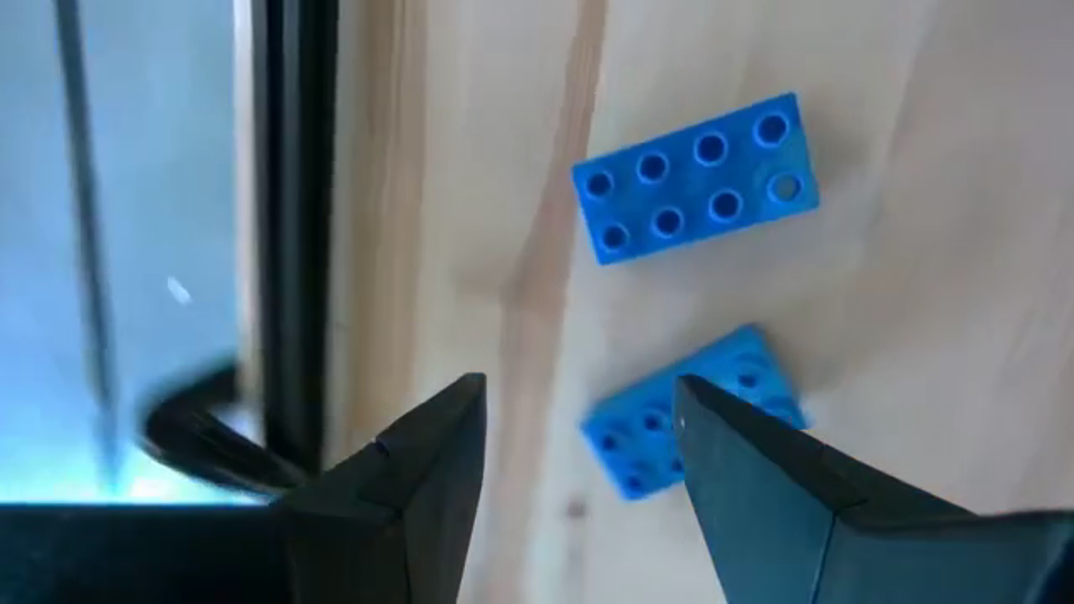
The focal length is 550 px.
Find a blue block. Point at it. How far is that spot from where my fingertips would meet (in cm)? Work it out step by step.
Where the fingertips would meet: at (591, 401), depth ≈ 11.0 cm
Blue block: at (717, 177), depth ≈ 15.2 cm
Ahead = object depth - fingertip depth = 15.2 - 11.0 = 4.2 cm
Right of the fingertips ≈ 3.9 cm
Down from the fingertips ≈ -5.5 cm
Total distance = √(ahead² + right² + down²) = √(4.2² + 3.9² + (-5.5)²) = 7.9 cm
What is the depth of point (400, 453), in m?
0.071
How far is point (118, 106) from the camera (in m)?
0.228
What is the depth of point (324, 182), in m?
0.199
